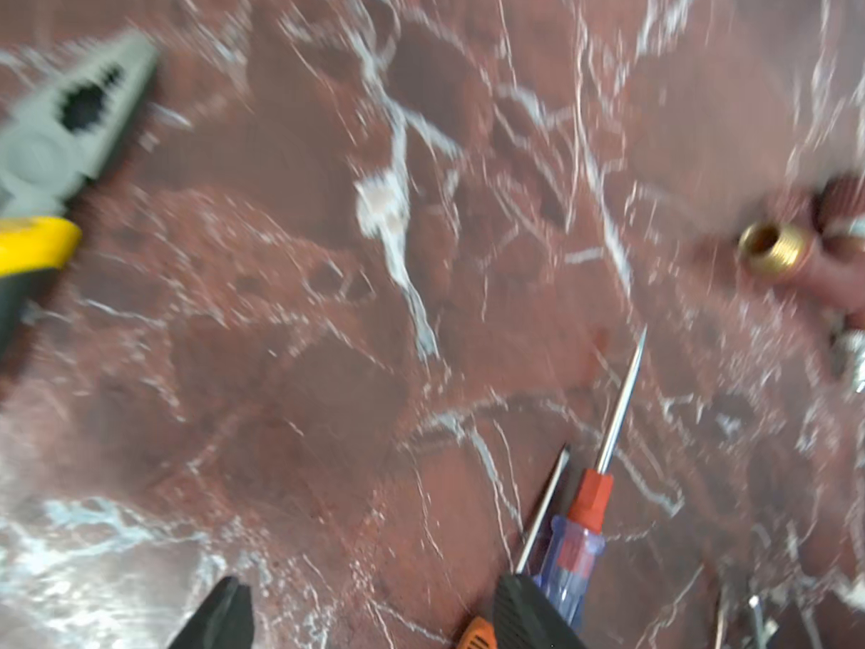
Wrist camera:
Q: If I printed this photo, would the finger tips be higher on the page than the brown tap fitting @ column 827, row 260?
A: no
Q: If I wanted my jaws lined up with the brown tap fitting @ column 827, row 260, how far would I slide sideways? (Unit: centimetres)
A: 22 cm to the right
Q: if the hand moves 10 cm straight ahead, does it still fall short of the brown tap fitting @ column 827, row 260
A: yes
